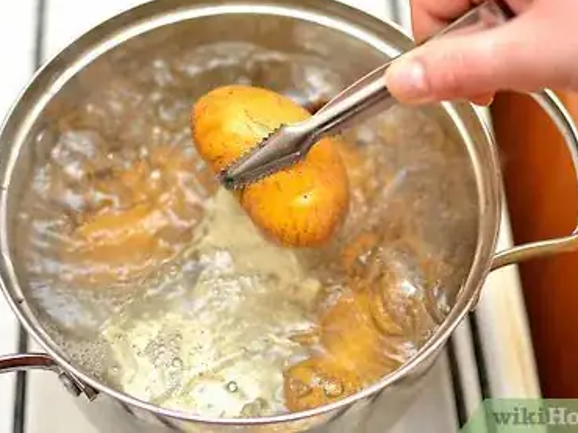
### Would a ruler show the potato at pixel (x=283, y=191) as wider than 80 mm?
no

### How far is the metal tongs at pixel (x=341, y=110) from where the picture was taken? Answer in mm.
584 mm

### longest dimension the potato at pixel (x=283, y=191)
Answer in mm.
81 mm

